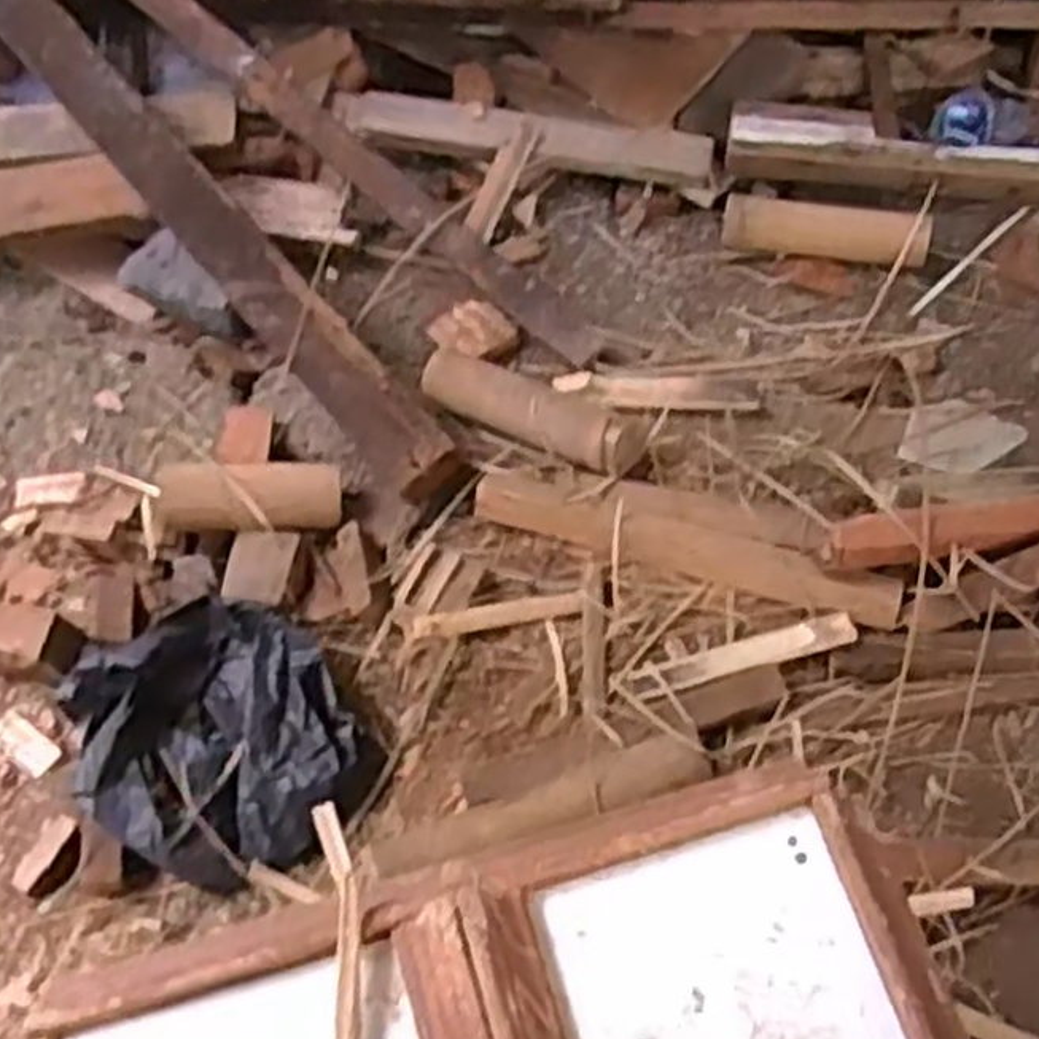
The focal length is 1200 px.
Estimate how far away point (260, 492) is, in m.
0.92
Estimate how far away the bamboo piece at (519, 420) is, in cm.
99.9
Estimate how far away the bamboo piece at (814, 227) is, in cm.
110.9
